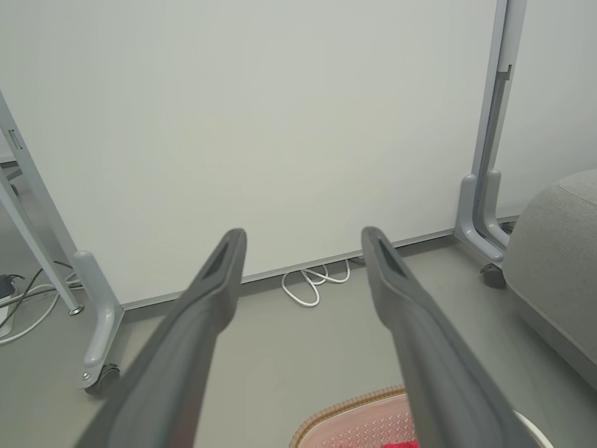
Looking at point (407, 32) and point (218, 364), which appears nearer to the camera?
point (407, 32)

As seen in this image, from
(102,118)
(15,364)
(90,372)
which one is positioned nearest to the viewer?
(102,118)

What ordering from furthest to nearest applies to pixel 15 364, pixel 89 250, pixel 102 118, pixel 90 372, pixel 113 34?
pixel 15 364 > pixel 89 250 > pixel 90 372 > pixel 102 118 > pixel 113 34

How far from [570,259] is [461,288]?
1.097ft

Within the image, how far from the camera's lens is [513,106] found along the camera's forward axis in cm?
70.6

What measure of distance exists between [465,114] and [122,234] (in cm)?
83.4

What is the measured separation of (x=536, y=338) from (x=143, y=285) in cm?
89.6

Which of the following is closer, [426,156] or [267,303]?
[426,156]

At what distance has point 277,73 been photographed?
0.577m

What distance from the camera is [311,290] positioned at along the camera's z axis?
0.834 m

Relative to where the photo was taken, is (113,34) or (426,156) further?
(426,156)

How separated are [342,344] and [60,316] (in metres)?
0.804

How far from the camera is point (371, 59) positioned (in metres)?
0.595

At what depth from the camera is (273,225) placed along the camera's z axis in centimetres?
73.8

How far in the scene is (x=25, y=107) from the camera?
1.729 ft

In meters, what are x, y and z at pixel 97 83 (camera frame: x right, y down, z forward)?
(-0.354, -0.248, 0.531)

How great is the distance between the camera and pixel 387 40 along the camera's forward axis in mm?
583

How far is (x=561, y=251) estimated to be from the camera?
0.467 metres

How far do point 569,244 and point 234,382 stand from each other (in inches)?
25.91

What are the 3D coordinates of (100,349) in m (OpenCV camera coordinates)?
(-0.420, 0.266, 0.657)

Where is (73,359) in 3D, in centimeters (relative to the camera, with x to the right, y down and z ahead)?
(-53.7, 32.4, 73.8)

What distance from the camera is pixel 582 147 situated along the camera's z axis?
80.0 centimetres

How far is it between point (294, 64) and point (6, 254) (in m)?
1.390
